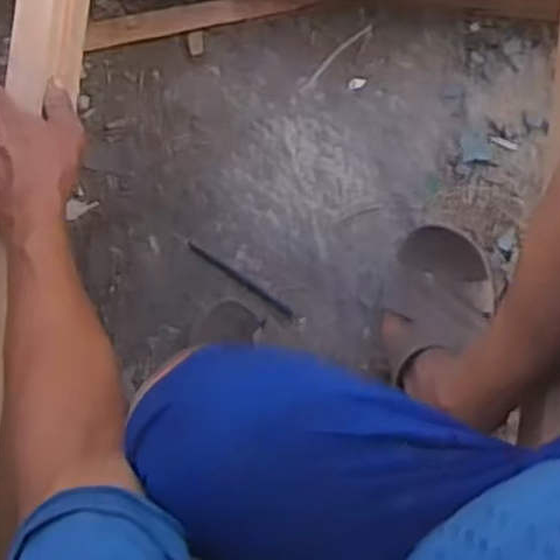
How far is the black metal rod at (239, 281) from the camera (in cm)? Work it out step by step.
Edge pixels: (188, 242), (297, 320)
Physical size ≈ 14.4 cm
Apparent size = √((297 - 188)² + (320 - 242)²) = 134 px
Focal length ≈ 810 px
Depth = focal length · physical size / apparent size = 810 · 14.4 / 134 = 87.0 cm
